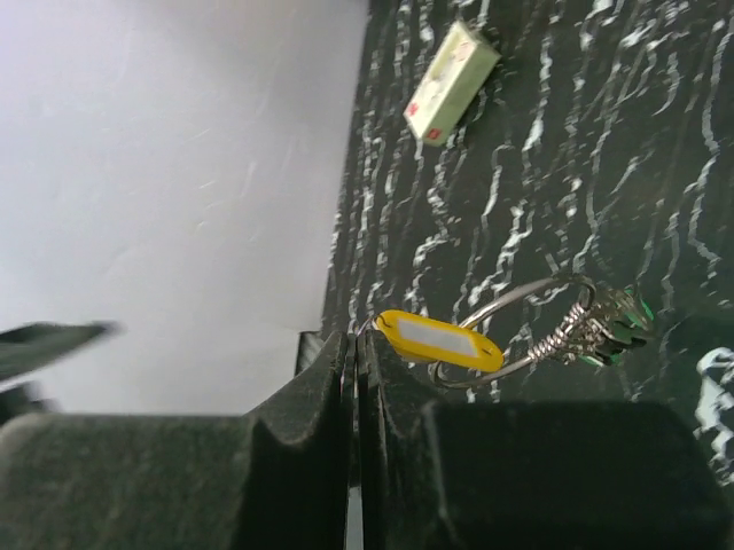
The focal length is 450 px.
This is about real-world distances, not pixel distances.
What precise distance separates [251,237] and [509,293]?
1.548ft

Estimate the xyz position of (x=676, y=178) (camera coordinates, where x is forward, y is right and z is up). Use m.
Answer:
(0.297, 0.205, 0.067)

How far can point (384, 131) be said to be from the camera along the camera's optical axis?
62.7 centimetres

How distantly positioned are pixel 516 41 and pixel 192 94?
0.45 m

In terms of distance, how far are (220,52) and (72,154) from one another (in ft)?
0.81

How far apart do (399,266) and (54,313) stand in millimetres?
503

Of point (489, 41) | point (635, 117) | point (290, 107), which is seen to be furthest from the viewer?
point (290, 107)

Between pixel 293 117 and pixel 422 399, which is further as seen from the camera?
pixel 293 117

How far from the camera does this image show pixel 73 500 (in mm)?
30

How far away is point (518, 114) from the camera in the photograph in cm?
41.7

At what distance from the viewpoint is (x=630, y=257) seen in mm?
321

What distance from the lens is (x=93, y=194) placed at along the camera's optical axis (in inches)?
24.48

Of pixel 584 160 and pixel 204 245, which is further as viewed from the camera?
pixel 204 245

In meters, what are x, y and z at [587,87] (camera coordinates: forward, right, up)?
(0.356, 0.175, 0.153)

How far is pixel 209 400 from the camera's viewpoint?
0.80m

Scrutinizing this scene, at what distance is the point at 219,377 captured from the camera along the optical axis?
2.607 feet

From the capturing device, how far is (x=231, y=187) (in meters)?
0.70

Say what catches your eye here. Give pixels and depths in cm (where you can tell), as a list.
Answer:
- yellow tag (442, 342)
- keyring (530, 328)
- small white box (450, 81): 44.9 cm
